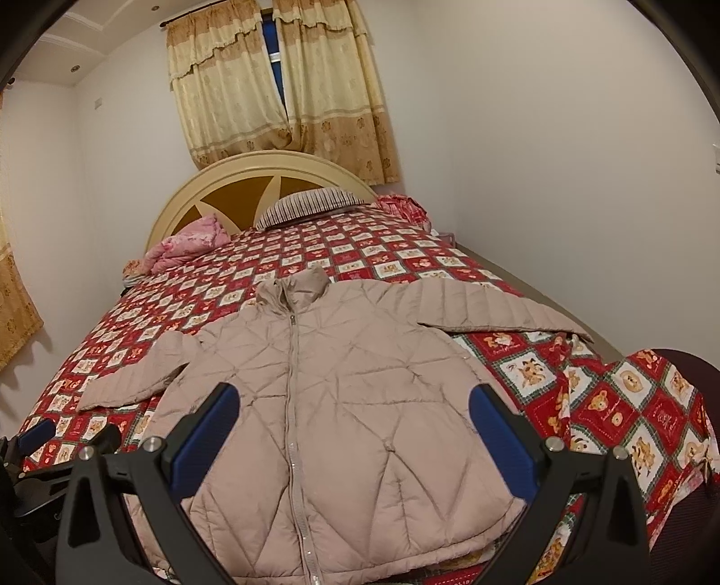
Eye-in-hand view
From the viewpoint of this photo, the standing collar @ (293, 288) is 60.0 centimetres away.
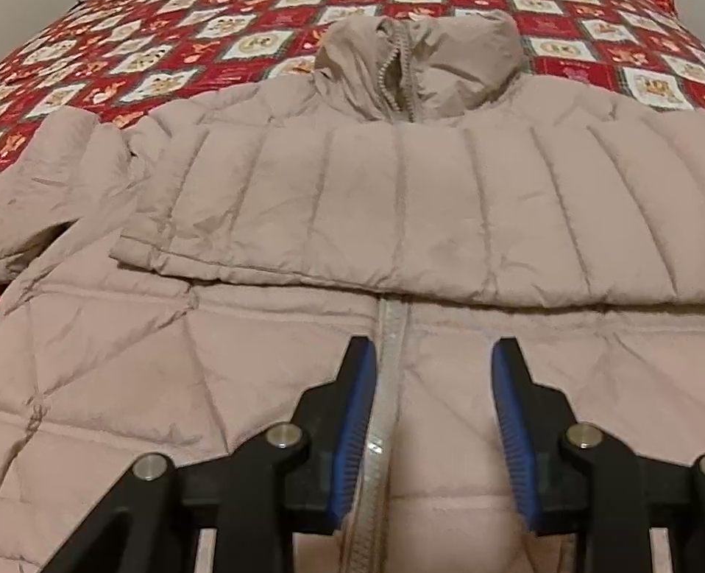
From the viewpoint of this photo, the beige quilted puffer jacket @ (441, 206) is 23.1 centimetres away.
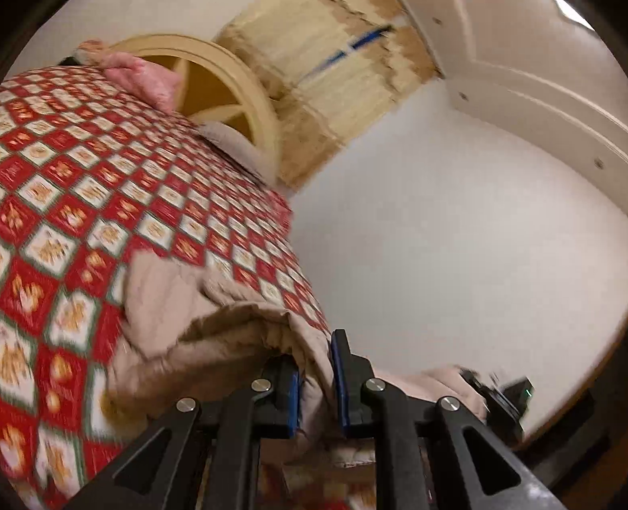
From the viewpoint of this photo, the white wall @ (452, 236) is 151.3 centimetres away.
